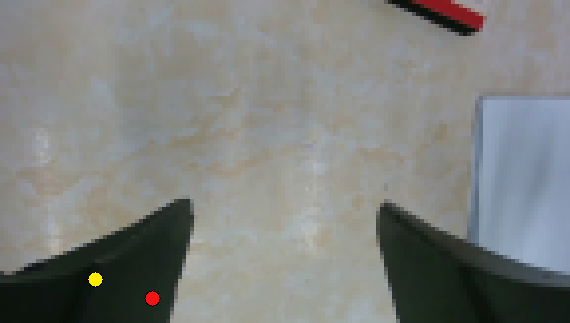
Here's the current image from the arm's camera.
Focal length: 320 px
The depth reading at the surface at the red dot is 10.6cm.
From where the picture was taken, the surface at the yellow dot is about 7.5cm away.
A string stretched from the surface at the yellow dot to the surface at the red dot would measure 3.6cm.
